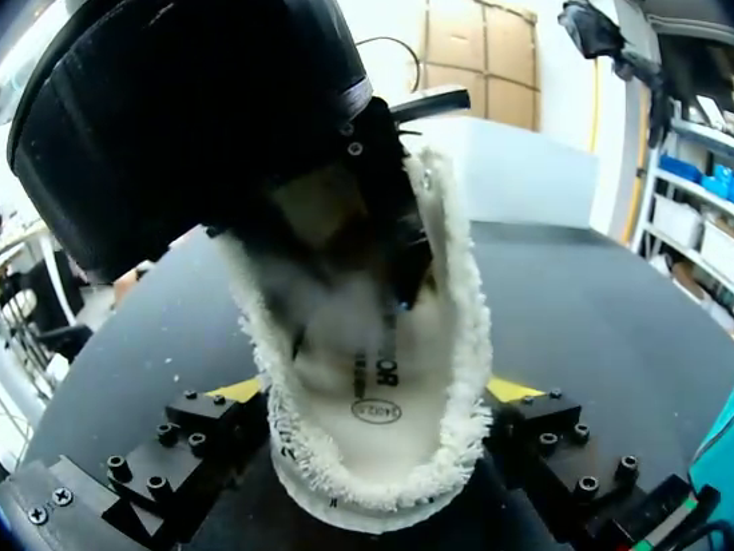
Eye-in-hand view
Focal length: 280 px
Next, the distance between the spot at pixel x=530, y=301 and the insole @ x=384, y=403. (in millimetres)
159 mm.
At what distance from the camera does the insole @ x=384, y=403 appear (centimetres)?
9.8 cm.
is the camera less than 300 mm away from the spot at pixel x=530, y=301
Yes.
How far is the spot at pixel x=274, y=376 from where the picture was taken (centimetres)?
8.5 cm.
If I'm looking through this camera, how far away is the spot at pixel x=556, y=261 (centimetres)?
26.6 cm.
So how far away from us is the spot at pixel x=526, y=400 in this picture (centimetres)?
7.1 cm.
